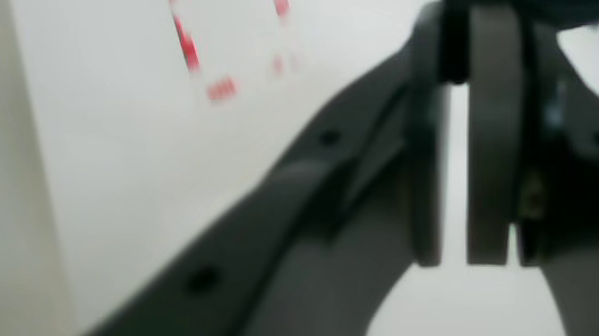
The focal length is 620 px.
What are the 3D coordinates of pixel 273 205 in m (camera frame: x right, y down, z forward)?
(-0.002, 0.004, 0.077)

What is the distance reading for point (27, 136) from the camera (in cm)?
71.2

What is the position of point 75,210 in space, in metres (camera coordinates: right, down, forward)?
(-0.142, 0.025, 0.478)

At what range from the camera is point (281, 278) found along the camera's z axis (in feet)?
0.227

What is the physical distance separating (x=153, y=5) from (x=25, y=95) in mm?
337

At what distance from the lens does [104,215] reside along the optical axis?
46.4cm

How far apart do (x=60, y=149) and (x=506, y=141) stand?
0.439m

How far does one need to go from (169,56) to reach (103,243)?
0.133 meters

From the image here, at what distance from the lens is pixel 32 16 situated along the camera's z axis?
49.9cm

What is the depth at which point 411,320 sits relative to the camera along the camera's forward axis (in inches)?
13.19

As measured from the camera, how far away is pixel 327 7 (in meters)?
0.354

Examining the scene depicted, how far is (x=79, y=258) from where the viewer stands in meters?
0.478

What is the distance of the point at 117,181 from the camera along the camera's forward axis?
1.499ft

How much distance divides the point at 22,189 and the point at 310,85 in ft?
1.412

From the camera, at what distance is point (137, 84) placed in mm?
443

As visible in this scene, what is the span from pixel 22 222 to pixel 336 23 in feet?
1.491

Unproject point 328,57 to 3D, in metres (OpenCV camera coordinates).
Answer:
(0.017, -0.063, 0.355)

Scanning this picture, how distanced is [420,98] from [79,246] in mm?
420
